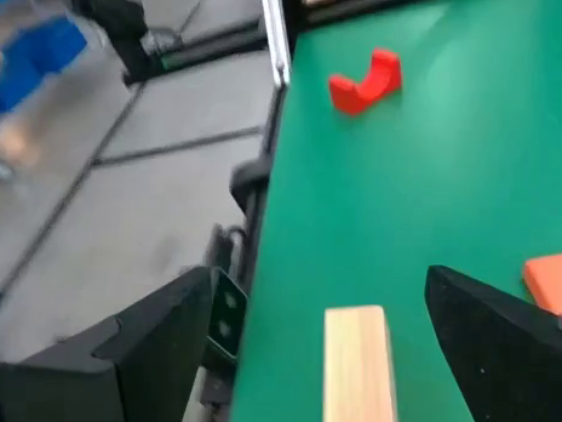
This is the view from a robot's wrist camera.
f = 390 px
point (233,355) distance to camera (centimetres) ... 22.3
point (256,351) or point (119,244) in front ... point (256,351)
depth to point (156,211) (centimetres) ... 175.0
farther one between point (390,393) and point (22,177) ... point (22,177)
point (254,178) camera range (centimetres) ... 34.3
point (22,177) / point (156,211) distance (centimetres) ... 131.2
